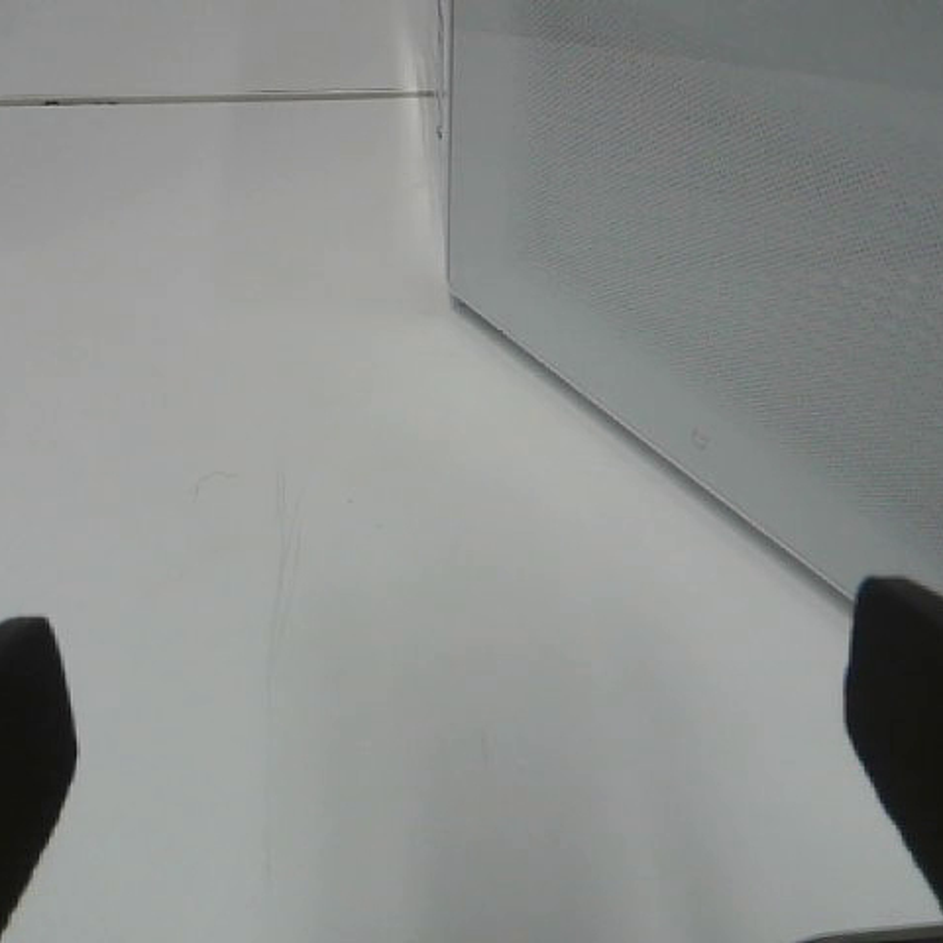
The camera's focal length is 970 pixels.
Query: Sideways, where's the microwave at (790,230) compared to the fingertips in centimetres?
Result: 12.2 cm right
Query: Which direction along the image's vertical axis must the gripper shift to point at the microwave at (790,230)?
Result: up
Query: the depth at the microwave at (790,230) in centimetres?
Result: 34.9 cm
